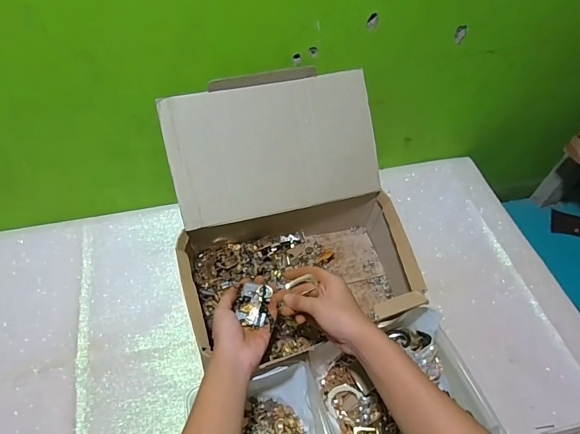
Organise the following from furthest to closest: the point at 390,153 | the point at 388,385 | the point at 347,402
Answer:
the point at 390,153, the point at 347,402, the point at 388,385

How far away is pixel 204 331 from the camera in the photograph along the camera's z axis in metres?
0.486

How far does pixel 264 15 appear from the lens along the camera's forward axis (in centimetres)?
53.6

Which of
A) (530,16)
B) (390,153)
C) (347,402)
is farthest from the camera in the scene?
(390,153)

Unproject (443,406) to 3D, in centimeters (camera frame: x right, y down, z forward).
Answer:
(14.4, 17.8, 35.6)

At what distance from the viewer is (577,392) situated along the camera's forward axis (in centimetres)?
54.2

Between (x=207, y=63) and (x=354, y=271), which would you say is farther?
(x=354, y=271)

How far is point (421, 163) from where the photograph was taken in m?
0.827

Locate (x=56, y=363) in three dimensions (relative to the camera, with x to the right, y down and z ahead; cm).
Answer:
(-34.3, 21.6, 55.2)

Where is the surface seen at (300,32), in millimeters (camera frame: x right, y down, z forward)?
(15, -255, 558)

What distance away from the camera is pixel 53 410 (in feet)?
1.678

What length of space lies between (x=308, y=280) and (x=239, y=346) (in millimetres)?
118

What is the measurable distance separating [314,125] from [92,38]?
0.318m

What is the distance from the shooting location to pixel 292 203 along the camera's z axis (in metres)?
0.608

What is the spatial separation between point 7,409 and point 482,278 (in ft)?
2.444

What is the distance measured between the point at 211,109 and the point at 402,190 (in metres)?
0.412

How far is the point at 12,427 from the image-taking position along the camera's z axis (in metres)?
0.495

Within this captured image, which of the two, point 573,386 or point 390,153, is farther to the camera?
point 390,153

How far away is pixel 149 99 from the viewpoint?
560mm

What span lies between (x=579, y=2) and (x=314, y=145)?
0.493 meters

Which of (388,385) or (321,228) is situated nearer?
(388,385)

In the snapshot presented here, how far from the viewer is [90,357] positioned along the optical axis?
0.556m

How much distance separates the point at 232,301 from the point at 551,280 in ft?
1.751
